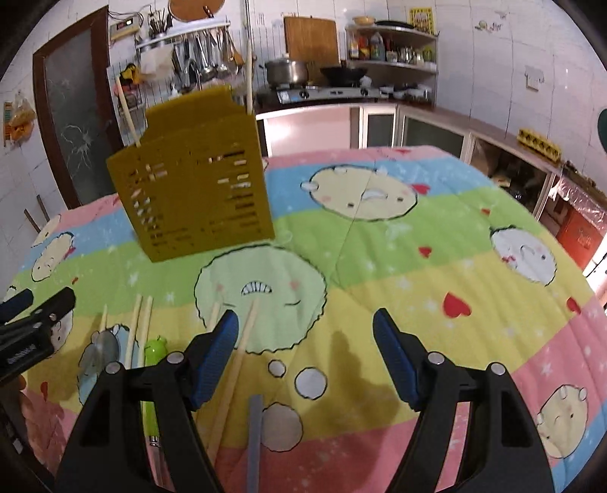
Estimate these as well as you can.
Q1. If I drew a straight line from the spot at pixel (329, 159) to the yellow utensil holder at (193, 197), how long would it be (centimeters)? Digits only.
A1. 24.9

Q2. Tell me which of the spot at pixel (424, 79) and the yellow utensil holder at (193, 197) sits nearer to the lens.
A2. yellow utensil holder at (193, 197)

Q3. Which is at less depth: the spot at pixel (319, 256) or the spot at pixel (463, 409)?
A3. spot at pixel (463, 409)

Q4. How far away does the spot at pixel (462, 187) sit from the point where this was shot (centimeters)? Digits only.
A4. 28.5

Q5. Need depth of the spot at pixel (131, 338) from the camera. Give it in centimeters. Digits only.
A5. 15.2

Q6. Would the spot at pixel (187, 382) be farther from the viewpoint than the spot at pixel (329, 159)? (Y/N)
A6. N.

